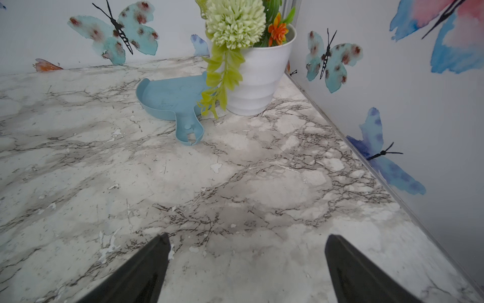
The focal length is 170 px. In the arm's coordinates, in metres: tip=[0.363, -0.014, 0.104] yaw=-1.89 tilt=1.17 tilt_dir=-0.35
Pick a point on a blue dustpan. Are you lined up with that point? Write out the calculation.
Blue dustpan: at (170, 101)
Where the gripper would land, going straight down: (237, 272)
Offset right in the image: about -0.127 m
Offset up in the image: about 0.238 m
Image right, in the arm's axes = (cos(yaw), sin(yaw)) = (cos(-1.89), sin(-1.89)) = (-0.314, -0.949)
Image up, in the arm's axes = (-sin(yaw), cos(yaw)) = (0.949, -0.314)
Move = offset right * image right + offset up * image up = -0.127 * (-0.314, -0.949) + 0.238 * (0.949, -0.314) = (0.266, 0.046) m
Target = tip + move = (0.363, -0.014) + (0.266, 0.046) = (0.629, 0.032) m
Length of the move = sqrt(0.266^2 + 0.046^2) = 0.270 m
Lined up (within 0.02 m)? 0.270 >= 0.02, so no
